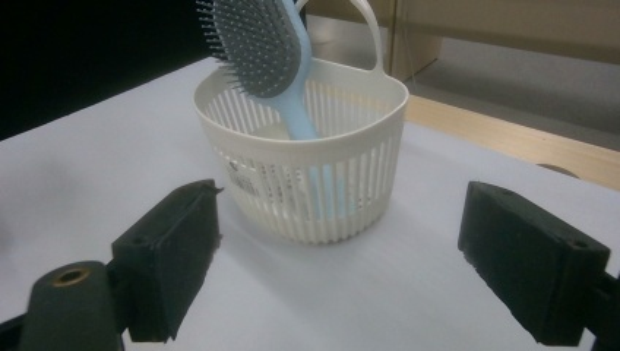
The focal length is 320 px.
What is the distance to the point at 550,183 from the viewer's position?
0.917 feet

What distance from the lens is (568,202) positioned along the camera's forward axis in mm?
262

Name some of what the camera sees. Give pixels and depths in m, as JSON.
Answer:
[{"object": "basket", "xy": [307, 198], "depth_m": 0.210}]

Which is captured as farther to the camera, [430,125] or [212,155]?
[430,125]

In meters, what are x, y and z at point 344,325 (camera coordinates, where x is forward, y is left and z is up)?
(0.199, -0.022, -0.094)

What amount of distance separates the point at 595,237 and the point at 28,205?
50.4cm

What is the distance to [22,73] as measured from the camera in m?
0.48

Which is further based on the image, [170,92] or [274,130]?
[170,92]

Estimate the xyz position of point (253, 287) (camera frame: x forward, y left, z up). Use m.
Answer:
(0.226, 0.040, -0.080)

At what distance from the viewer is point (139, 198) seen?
1.025ft

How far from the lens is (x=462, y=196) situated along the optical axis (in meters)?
0.28

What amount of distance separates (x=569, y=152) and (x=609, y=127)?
1.53 meters

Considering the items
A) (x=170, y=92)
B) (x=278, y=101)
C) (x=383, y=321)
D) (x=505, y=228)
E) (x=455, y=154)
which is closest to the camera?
(x=505, y=228)

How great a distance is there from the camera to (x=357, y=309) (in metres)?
0.21

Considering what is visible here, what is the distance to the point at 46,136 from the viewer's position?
16.71 inches

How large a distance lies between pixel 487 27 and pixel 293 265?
160.8cm

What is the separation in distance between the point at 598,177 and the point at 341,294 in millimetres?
289

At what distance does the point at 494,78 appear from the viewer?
187.8cm
